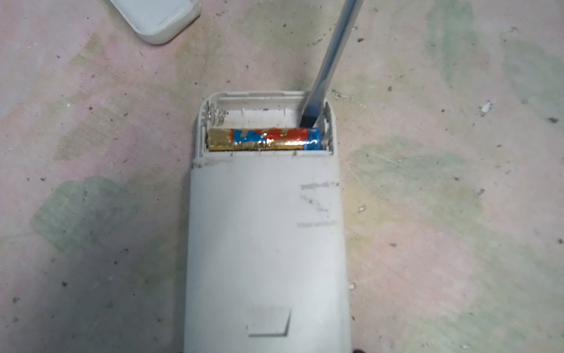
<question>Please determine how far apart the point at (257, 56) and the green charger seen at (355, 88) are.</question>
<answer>not found</answer>
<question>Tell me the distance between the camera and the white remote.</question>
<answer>approximately 0.09 m</answer>
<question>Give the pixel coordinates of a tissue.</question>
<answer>not found</answer>
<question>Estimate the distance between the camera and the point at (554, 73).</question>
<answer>approximately 0.12 m</answer>
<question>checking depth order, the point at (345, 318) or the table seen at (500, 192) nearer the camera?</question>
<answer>the point at (345, 318)</answer>
